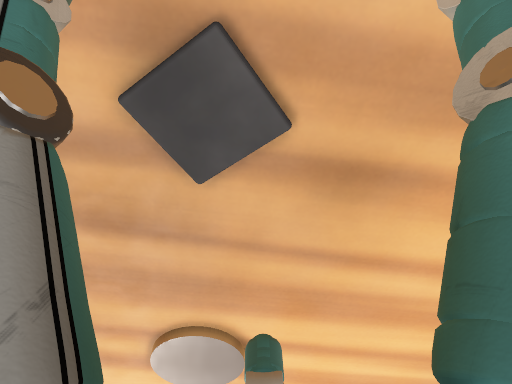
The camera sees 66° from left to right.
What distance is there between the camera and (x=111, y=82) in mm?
174

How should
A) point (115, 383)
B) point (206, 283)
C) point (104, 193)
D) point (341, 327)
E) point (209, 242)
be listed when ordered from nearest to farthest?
point (104, 193)
point (209, 242)
point (206, 283)
point (341, 327)
point (115, 383)

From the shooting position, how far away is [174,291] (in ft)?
0.842

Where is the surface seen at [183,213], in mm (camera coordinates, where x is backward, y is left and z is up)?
(-218, 40, -12)

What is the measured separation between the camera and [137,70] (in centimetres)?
17.1

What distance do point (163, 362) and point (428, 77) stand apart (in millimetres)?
257

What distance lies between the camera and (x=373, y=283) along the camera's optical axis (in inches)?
10.02

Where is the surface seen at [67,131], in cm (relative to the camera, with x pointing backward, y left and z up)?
(-6.4, 3.1, 1.0)

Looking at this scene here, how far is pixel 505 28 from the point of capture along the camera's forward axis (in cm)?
6.3

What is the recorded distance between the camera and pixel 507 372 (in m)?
0.039

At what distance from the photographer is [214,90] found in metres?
0.172

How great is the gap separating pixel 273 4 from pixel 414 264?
17.5 centimetres

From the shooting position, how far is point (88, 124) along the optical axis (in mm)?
186

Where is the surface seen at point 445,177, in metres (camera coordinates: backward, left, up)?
(-0.206, -0.100, 0.008)

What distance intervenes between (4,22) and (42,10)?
0.011m

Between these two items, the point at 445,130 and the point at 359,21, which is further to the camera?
the point at 445,130

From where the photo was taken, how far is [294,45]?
0.544 ft

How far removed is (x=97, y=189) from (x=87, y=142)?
2.8cm

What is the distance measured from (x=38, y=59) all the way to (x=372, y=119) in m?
0.151

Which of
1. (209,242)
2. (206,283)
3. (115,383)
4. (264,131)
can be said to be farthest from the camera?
(115,383)

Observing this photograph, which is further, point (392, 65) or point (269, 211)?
point (269, 211)

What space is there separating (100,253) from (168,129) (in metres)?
0.100
